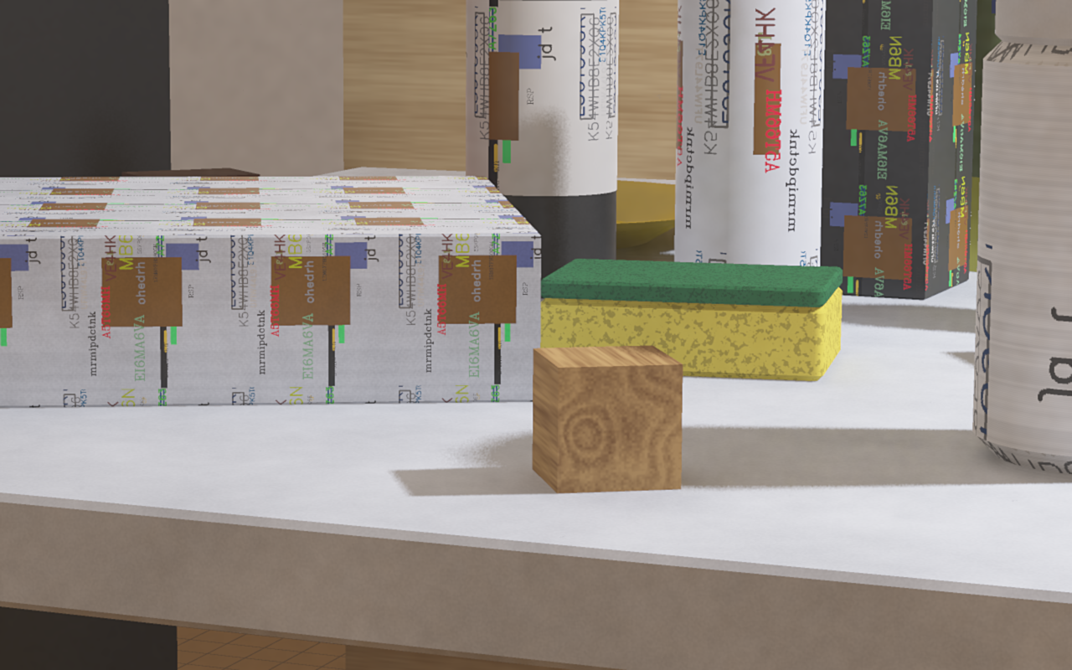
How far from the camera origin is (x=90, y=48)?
5.334 feet

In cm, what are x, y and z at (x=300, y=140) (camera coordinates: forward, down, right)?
(444.2, -31.0, -37.5)

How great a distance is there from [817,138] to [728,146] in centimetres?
3.6

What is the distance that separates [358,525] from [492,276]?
0.596 feet

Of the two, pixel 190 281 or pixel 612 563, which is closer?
pixel 612 563

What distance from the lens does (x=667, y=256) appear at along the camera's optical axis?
1224 mm

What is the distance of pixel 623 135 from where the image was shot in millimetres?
1591

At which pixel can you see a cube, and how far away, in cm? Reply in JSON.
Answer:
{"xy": [607, 419], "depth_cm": 71.7}

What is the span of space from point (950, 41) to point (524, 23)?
16.9cm

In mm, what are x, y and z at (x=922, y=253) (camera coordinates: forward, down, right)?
(1084, -32, 150)

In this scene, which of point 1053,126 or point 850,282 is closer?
point 1053,126

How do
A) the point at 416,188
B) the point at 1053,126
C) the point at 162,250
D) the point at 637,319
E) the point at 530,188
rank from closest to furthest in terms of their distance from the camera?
1. the point at 1053,126
2. the point at 162,250
3. the point at 637,319
4. the point at 416,188
5. the point at 530,188

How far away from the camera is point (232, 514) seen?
2.266 feet

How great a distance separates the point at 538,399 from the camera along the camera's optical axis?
738 mm

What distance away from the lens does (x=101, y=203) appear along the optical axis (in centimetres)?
92.4

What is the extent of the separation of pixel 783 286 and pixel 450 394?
0.389 ft

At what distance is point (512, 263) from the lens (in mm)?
846

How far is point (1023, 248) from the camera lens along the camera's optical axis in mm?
742
